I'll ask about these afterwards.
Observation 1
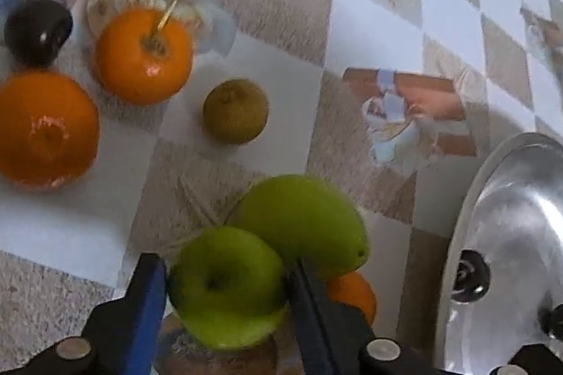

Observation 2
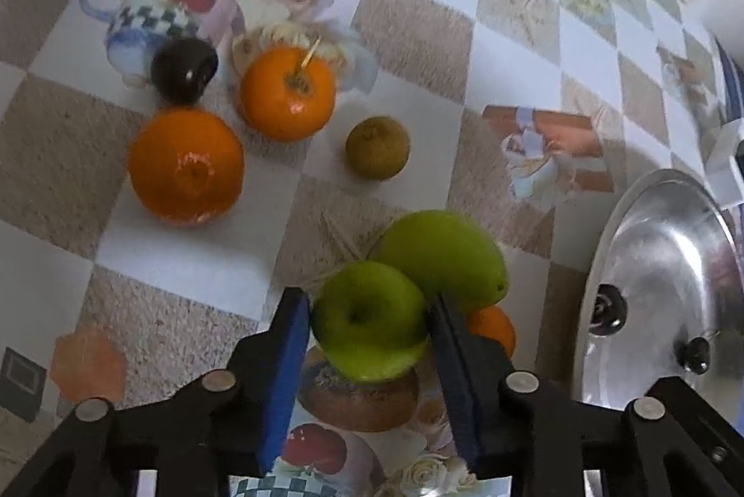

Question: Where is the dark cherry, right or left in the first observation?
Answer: Left

